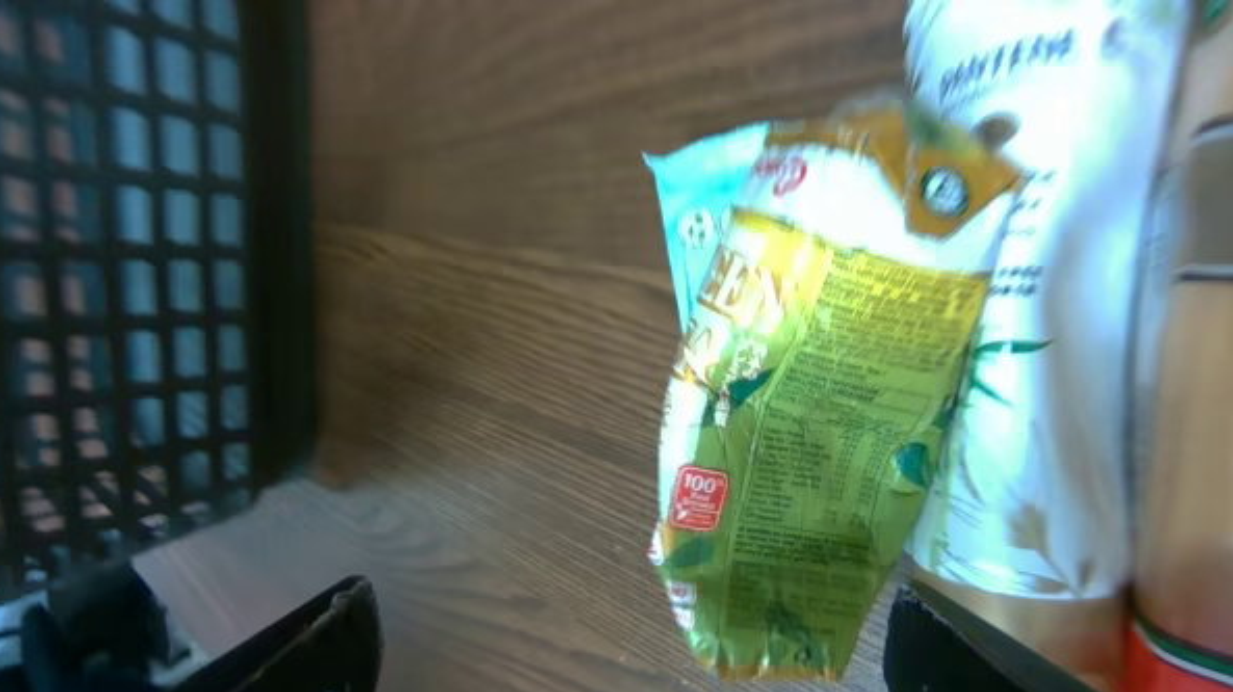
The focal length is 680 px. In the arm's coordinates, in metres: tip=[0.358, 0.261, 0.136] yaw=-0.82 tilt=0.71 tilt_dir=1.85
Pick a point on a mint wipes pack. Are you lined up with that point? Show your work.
Mint wipes pack: at (703, 173)
Going straight down, the gripper lands at: (827, 493)
Error right in the picture ≈ -0.062 m
Error up in the picture ≈ 0.082 m
Picture right, in the arm's axes = (cos(yaw), sin(yaw)) = (cos(-0.82), sin(-0.82)) = (0.682, -0.731)
Picture up, in the arm's axes = (-sin(yaw), cos(yaw)) = (0.731, 0.682)
Move = error right × picture right + error up × picture up = -0.062 × (0.682, -0.731) + 0.082 × (0.731, 0.682) = (0.018, 0.101) m
Target = tip + move = (0.358, 0.261) + (0.018, 0.101) = (0.376, 0.362) m
Length of the move = √(0.018² + 0.101²) = 0.103 m
Lined up (within 0.02 m)? 0.103 ≥ 0.02, so no
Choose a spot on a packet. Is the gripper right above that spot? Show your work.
Packet: at (841, 298)
Going straight down, the gripper lands at: (827, 493)
Error right in the picture ≈ 0.003 m
Error up in the picture ≈ 0.045 m
Picture right, in the arm's axes = (cos(yaw), sin(yaw)) = (cos(-0.82), sin(-0.82)) = (0.682, -0.731)
Picture up, in the arm's axes = (-sin(yaw), cos(yaw)) = (0.731, 0.682)
Move = error right × picture right + error up × picture up = 0.003 × (0.682, -0.731) + 0.045 × (0.731, 0.682) = (0.035, 0.028) m
Target = tip + move = (0.358, 0.261) + (0.035, 0.028) = (0.393, 0.289) m
Length of the move = √(0.035² + 0.028²) = 0.045 m
Lined up (within 0.02 m)? 0.045 ≥ 0.02, so no
